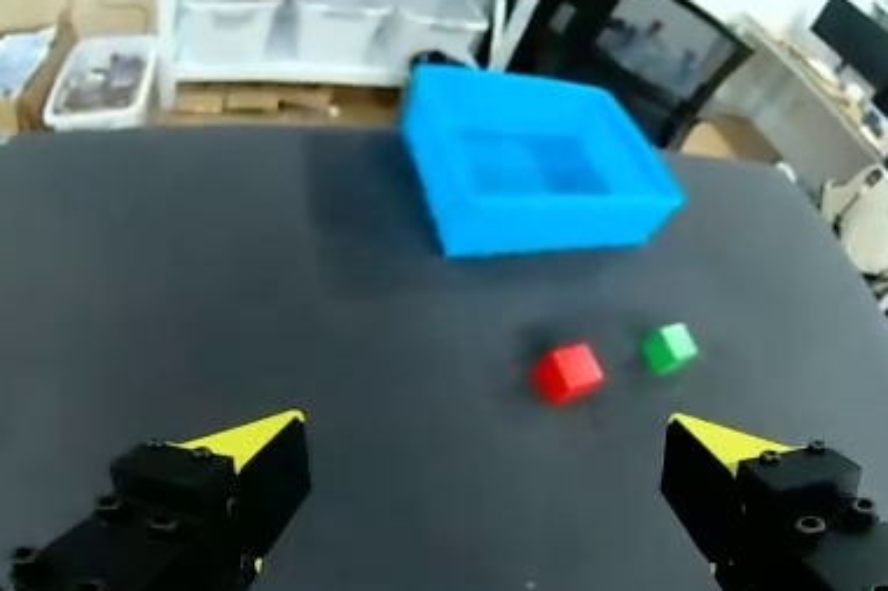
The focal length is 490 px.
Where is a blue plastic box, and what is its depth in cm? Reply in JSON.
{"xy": [536, 164], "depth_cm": 50.4}
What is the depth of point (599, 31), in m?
1.198
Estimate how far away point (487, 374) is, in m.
0.327
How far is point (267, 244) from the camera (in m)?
0.322
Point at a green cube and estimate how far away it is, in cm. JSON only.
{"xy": [669, 346], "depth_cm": 37.1}
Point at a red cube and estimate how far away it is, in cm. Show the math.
Location: (566, 374)
Endpoints: (540, 387), (594, 360)
Apparent span = sqrt((594 - 540)**2 + (387 - 360)**2) = 60 px
True span ~ 4.2 cm
Distance from the camera = focal length * true span / apparent span = 490 * 4.2 / 60 = 34.3 cm
